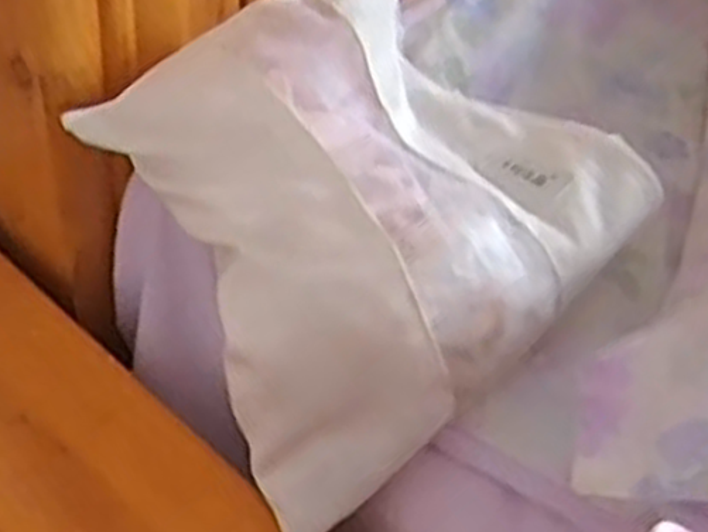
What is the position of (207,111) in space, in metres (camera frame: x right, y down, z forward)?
(-0.059, -0.062, 0.432)

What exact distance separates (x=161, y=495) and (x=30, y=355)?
9.9cm

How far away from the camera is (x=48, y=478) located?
1.437 ft

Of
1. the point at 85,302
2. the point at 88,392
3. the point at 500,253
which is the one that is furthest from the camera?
the point at 85,302

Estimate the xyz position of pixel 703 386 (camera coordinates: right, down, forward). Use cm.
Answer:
(11.1, 3.8, 34.5)

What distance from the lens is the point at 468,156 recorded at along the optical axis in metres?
0.451

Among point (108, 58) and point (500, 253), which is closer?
point (500, 253)

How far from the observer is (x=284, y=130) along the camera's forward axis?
1.374 feet

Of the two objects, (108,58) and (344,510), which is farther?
(108,58)

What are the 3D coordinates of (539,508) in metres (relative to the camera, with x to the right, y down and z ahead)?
(0.068, 0.088, 0.397)

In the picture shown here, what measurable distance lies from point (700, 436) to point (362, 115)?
0.188 meters

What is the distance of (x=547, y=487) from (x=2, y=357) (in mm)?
246

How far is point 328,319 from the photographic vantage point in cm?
38.4

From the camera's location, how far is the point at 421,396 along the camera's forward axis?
39.8 cm

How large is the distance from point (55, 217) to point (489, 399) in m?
0.226

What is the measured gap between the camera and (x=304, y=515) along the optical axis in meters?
0.411

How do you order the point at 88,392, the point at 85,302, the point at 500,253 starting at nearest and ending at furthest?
the point at 500,253 → the point at 88,392 → the point at 85,302

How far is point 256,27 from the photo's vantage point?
460 mm

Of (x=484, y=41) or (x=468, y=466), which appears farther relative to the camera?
(x=484, y=41)

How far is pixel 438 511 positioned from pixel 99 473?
5.40 inches

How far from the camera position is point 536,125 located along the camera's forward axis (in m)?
0.461

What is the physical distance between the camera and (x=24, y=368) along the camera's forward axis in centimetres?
47.8

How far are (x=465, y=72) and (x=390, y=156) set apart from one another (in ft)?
0.488
